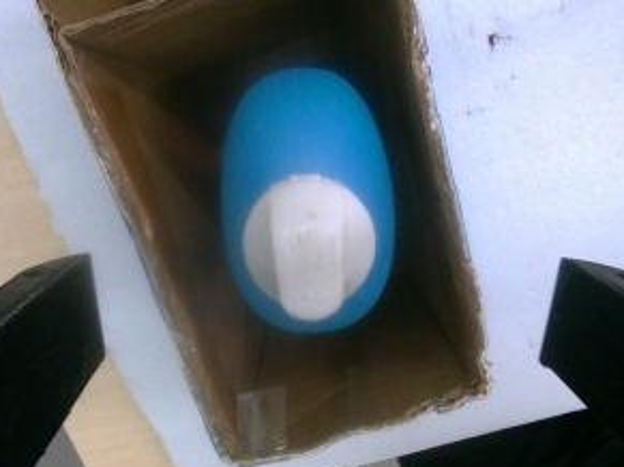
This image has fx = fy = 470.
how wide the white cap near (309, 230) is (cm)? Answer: 3.1
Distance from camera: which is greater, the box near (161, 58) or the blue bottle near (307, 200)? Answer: box
